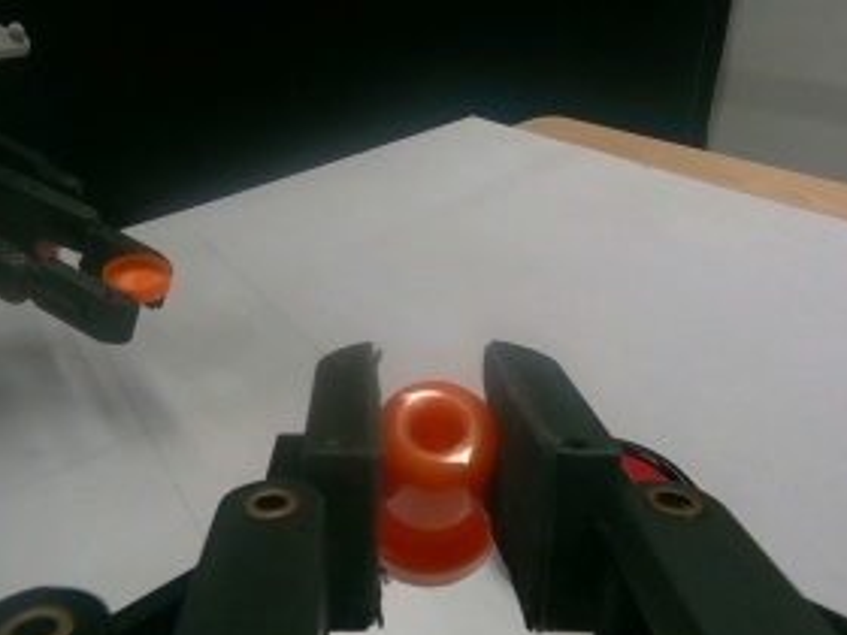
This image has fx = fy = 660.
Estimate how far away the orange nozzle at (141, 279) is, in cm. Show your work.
Actual size ~ 2.6 cm
Endpoints: (104, 279), (170, 279)
Apparent size = 170 - 104 = 66 px
Depth = focal length * actual size / apparent size = 660 * 2.6 / 66 = 26.0 cm
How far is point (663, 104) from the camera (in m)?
1.435
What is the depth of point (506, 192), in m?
0.464
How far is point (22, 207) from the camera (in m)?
0.279
